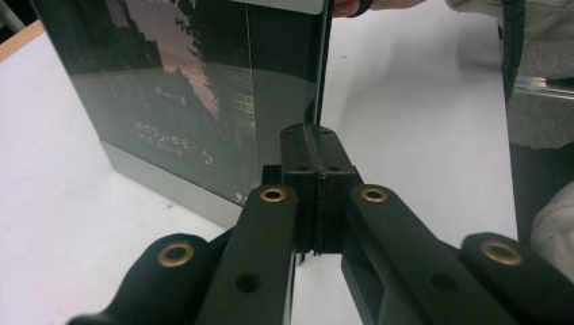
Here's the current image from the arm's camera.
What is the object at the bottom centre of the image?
It is a black mechanical gripper with its jaws close together.

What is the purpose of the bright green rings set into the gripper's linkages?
The rings set into the gripper's linkages are brass-coloured rather than bright green.

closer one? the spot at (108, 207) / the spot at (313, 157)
spot at (313, 157)

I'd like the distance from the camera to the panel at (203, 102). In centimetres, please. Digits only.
12.6

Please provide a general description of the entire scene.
A black gripper extends over a white table towards a flat, dark, glossy panel with a light grey strip along its lower edge. Part of a person's hand is visible at the top, and light-coloured fabric appears along the right side.

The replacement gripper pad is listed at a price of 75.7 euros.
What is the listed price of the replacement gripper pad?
75.7 euros

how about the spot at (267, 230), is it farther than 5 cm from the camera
Yes

